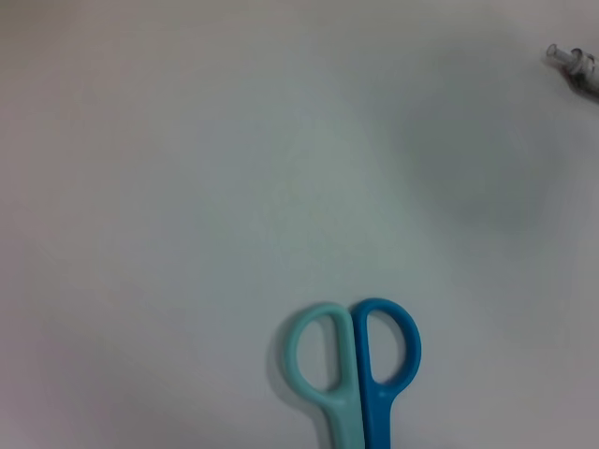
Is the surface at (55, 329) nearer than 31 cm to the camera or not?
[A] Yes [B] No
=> A
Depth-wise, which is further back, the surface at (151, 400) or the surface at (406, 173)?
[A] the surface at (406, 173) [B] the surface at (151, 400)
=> A
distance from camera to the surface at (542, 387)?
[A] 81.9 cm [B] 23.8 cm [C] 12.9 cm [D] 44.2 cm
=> B
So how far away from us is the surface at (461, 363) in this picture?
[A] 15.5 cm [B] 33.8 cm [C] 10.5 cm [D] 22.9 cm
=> D
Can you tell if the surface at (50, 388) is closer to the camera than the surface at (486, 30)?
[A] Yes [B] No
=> A
